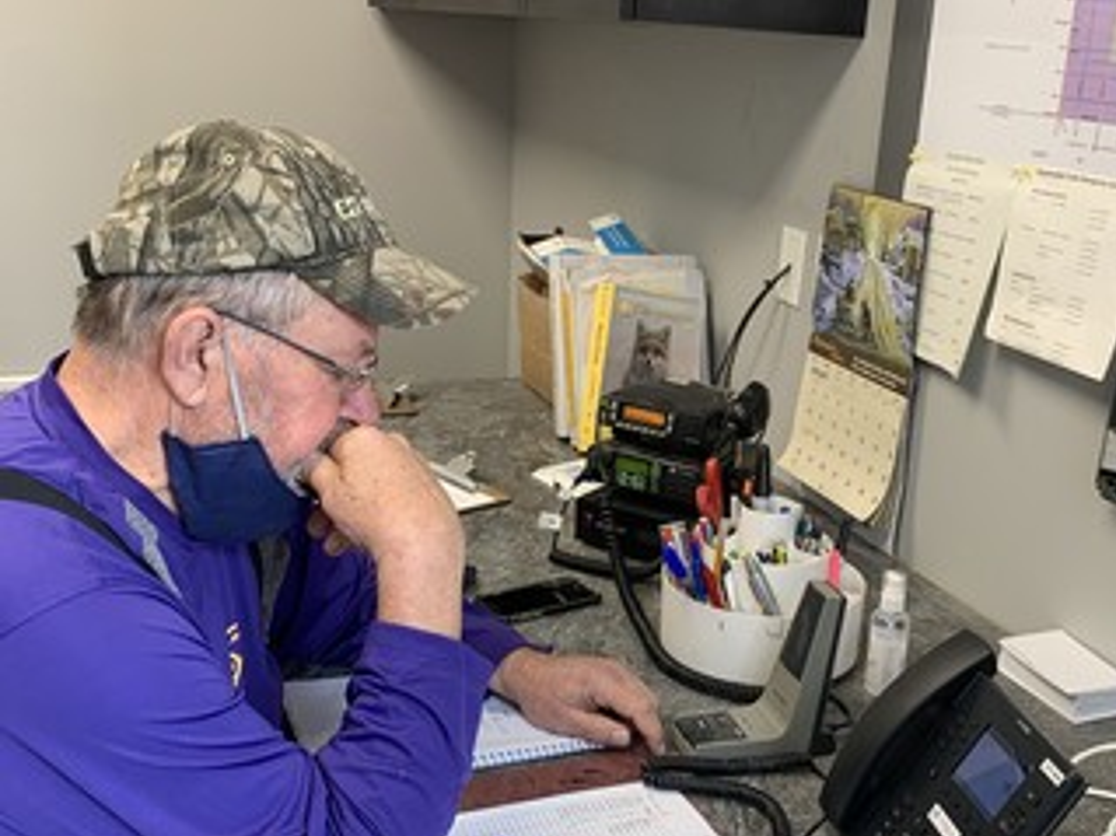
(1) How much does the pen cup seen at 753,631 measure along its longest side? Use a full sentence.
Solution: The length of the pen cup seen at 753,631 is about 6.1 in.
